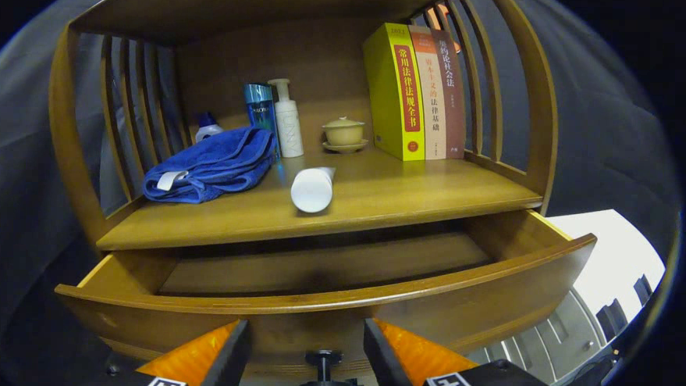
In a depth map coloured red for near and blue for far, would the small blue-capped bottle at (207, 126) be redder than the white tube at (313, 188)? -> no
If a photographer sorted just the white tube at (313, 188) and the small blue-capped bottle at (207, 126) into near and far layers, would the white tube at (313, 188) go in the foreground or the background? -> the foreground
